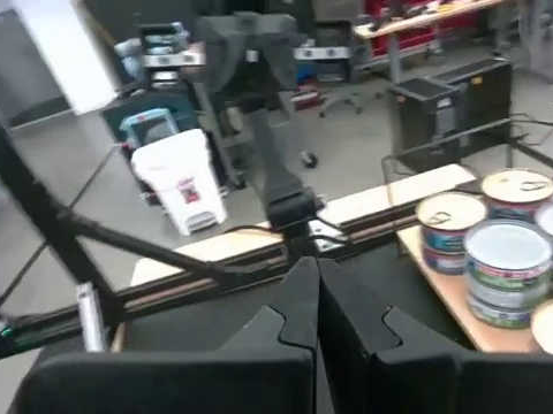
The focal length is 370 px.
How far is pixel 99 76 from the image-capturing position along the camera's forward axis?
4514 millimetres

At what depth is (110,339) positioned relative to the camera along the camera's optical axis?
64.3cm

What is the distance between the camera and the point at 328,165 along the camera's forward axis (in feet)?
9.000

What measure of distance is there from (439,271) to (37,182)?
580 millimetres

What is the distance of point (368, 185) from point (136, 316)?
6.364ft

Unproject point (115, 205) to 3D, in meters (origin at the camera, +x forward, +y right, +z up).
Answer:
(3.086, -1.325, 0.014)

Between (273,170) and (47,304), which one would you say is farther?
(47,304)

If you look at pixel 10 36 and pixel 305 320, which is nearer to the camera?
pixel 305 320

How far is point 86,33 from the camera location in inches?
169.16

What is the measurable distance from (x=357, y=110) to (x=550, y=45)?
2.030m

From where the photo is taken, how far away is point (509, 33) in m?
3.615

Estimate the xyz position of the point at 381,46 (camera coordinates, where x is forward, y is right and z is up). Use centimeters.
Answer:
(350.3, 99.2, 151.2)

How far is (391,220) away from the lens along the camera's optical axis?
27.00 inches

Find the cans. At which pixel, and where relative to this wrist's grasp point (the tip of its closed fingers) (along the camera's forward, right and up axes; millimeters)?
(510,259), offset (272, 231, -35)

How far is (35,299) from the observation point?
2.294 meters

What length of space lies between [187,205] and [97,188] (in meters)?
1.637

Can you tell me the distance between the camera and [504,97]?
2.334 metres

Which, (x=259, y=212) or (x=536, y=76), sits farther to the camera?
(x=536, y=76)
